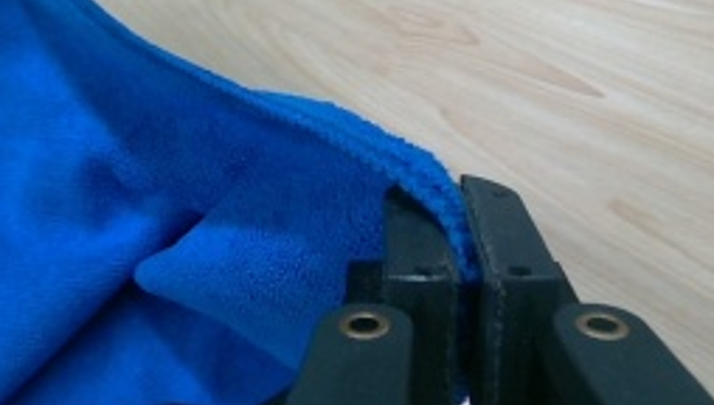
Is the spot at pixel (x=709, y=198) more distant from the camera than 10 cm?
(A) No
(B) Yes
B
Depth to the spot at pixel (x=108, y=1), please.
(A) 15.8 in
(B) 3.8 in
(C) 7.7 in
A
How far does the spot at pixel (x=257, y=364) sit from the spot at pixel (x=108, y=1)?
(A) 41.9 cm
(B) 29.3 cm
B
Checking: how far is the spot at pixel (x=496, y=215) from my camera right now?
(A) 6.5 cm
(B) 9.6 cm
B
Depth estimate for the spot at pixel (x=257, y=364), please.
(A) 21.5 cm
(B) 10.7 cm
A
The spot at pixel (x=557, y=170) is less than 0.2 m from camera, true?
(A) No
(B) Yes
A
